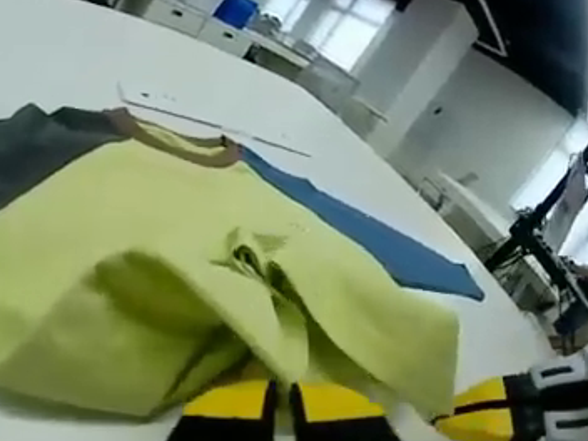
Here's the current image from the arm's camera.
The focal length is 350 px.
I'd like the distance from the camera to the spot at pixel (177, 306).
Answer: 12.9 centimetres
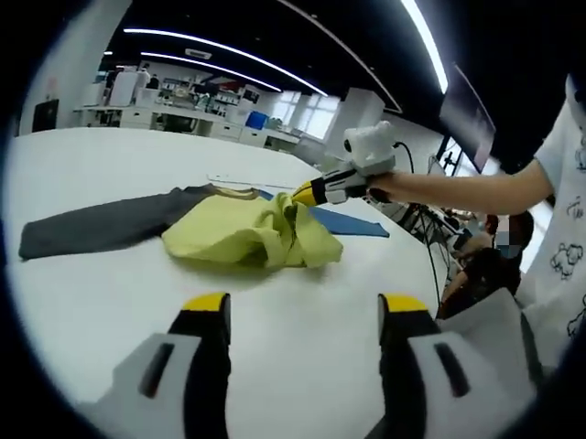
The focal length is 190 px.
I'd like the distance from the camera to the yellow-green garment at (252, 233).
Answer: 24.0 centimetres
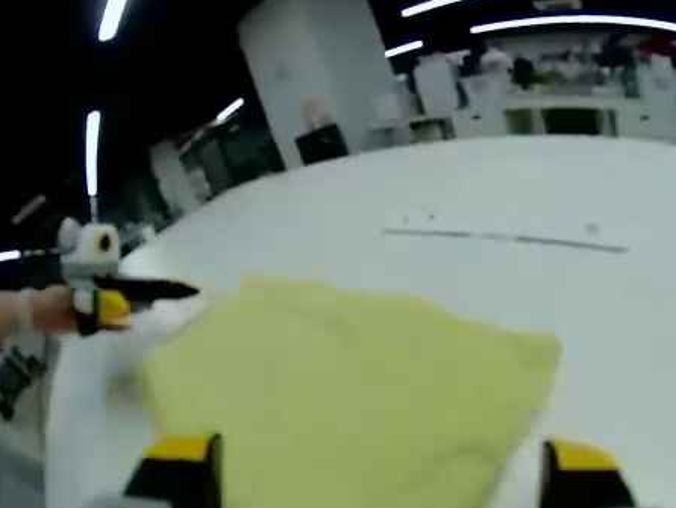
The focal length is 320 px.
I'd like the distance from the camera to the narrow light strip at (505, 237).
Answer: 30.4 centimetres
